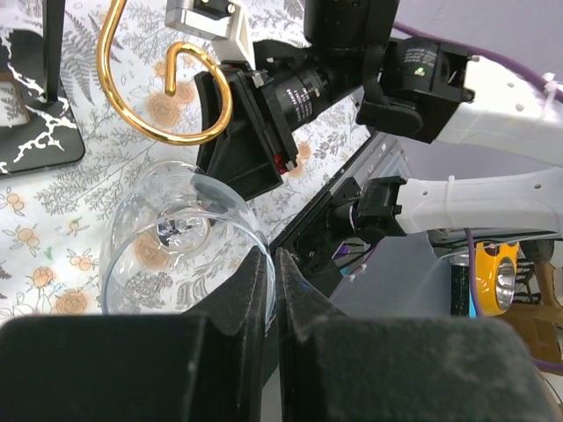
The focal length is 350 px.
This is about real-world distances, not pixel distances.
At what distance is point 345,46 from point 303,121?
2.59 inches

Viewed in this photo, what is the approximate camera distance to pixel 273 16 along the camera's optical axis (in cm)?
58.8

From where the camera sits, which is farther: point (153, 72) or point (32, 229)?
point (153, 72)

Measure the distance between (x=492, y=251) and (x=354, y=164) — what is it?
486 millimetres

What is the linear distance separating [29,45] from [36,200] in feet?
0.51

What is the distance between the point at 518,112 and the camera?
0.27 metres

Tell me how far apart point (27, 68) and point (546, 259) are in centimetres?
206.3

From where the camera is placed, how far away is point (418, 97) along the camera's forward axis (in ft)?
0.89

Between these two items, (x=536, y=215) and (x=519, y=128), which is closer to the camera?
(x=519, y=128)

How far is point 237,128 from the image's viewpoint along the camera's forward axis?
0.862 ft

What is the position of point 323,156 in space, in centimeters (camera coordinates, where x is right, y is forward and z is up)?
(8.7, 61.6, 10.4)

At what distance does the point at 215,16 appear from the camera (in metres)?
0.24

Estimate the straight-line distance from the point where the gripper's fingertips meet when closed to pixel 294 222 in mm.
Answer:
399

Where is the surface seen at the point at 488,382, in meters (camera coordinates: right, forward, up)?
(0.019, 0.030, -0.015)

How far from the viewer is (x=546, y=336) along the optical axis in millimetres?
1876

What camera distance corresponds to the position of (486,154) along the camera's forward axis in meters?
0.67

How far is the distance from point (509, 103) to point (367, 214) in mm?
242

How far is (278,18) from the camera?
0.59 meters

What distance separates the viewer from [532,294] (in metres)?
2.10

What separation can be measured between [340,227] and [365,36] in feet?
1.13

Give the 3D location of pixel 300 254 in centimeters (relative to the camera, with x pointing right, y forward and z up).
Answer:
(4.1, 54.5, -6.3)

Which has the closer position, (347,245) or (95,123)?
(95,123)

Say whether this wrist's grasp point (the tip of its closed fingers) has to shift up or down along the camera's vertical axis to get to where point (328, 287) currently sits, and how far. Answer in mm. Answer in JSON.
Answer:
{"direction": "down", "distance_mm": 104}

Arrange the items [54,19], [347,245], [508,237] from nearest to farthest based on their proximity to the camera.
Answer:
[54,19]
[347,245]
[508,237]

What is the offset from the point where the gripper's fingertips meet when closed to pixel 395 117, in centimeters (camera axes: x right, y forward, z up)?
(10.2, 13.8, 9.9)

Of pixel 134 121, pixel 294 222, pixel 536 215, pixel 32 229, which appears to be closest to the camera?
pixel 134 121

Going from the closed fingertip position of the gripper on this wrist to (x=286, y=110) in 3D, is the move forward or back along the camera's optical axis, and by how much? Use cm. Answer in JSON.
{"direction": "forward", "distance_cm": 12.4}
